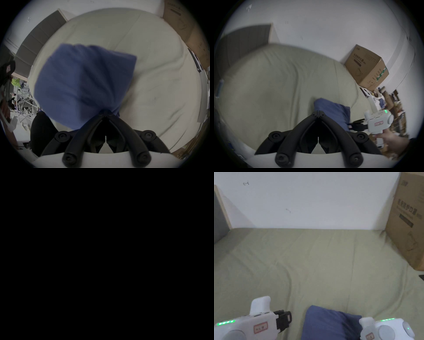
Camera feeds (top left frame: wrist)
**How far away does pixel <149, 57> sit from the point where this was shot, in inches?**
3.9 inches

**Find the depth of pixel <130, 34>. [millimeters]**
120 millimeters

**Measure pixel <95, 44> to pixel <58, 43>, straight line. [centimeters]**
22.2 centimeters

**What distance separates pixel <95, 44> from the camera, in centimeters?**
13.4 centimeters

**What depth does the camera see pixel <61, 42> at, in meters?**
0.184 meters

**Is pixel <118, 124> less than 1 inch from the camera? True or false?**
false

